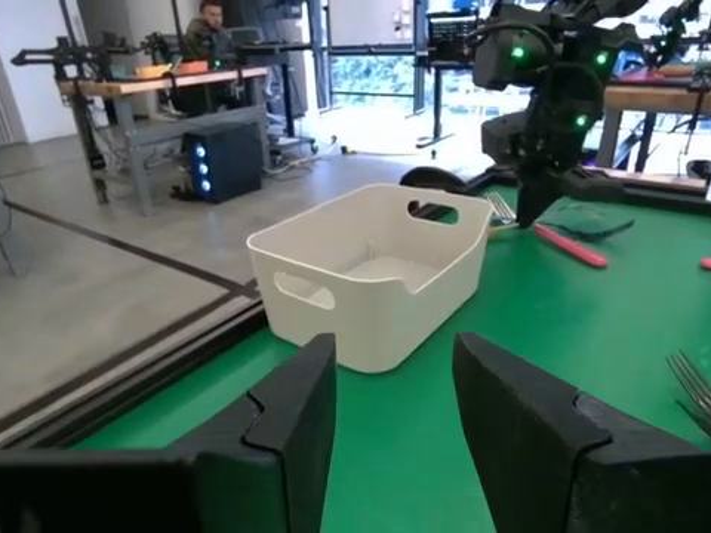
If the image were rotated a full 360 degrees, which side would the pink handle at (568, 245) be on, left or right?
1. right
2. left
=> 1
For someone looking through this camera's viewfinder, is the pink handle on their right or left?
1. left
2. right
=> 2
